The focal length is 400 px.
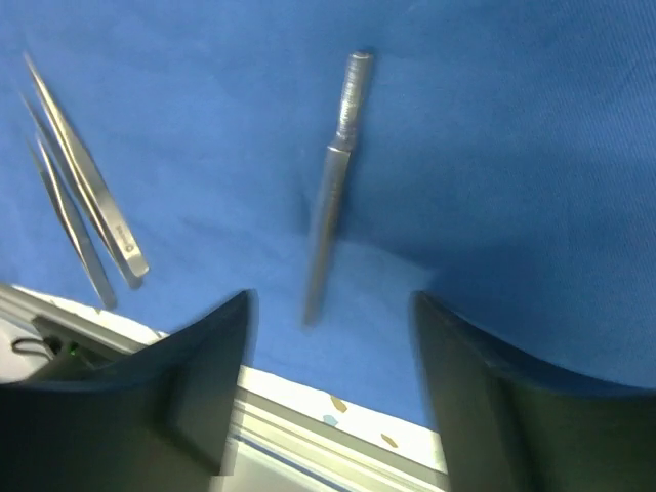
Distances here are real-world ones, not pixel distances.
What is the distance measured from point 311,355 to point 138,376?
0.152 meters

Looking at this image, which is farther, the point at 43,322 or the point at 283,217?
the point at 43,322

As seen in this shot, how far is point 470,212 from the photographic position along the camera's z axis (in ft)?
0.426

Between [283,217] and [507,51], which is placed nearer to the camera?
[507,51]

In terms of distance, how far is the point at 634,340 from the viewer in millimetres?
123

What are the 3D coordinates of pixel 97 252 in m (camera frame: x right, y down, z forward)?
(-0.166, 0.000, 0.279)

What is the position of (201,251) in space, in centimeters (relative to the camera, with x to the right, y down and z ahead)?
(-7.3, 0.0, 21.9)

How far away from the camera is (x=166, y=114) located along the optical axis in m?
0.174

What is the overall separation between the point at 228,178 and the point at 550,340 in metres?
0.143

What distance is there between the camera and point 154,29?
151 mm

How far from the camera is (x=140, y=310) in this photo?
11.46 inches

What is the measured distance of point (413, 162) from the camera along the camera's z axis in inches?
5.14

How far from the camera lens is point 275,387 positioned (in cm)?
28.0

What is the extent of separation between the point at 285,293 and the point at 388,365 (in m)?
0.061

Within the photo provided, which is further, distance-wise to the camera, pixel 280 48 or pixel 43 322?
pixel 43 322

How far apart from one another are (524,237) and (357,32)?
0.261 ft

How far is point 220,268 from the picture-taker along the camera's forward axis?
218 mm

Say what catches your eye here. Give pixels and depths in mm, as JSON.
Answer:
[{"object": "slim steel rod", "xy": [333, 196], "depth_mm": 154}]
